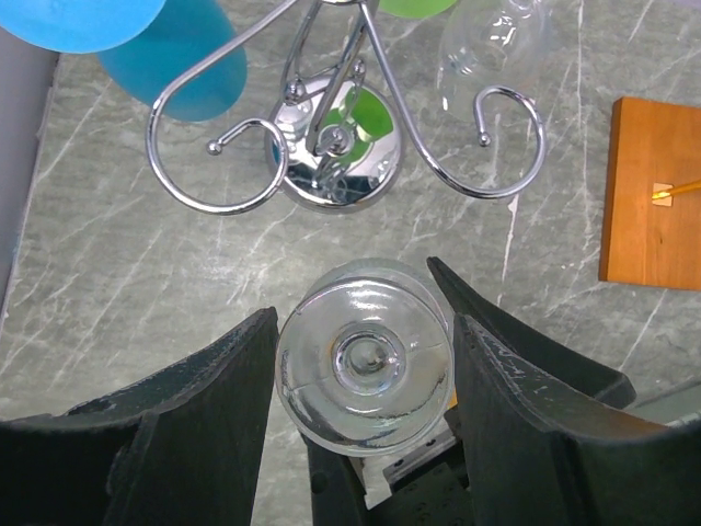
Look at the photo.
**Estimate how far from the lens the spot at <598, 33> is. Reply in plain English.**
Roughly 21.1 inches.

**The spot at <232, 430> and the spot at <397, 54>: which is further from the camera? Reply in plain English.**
Probably the spot at <397, 54>.

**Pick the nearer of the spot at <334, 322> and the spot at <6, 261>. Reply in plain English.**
The spot at <334, 322> is the nearer one.

